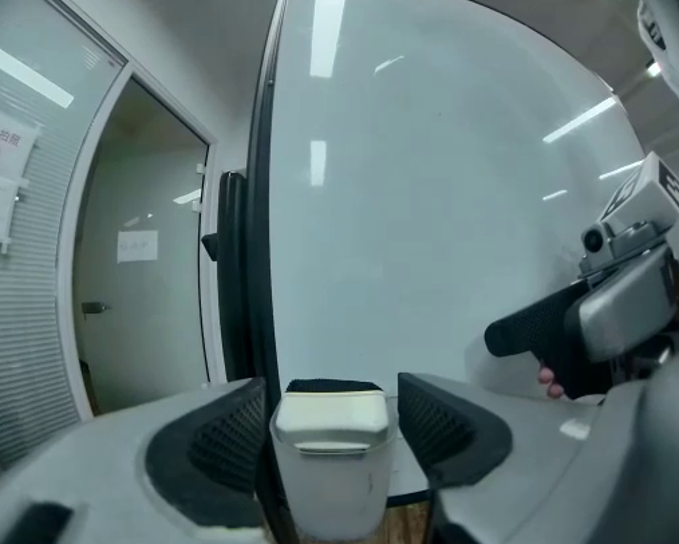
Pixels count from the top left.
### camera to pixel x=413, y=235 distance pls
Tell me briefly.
About 154 millimetres from the camera.

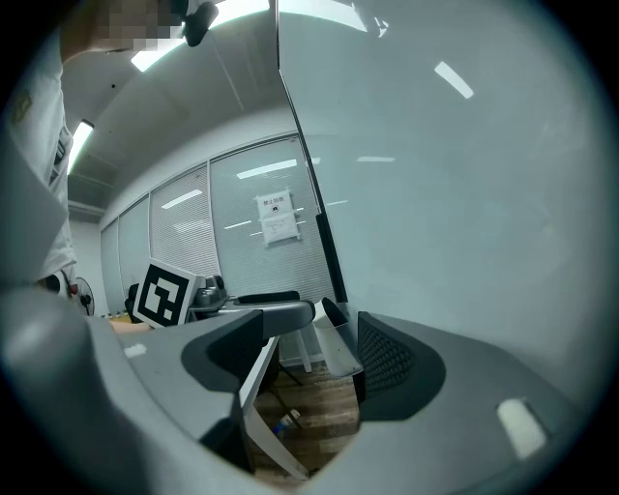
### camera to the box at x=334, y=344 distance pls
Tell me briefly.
About 176 millimetres from the camera.

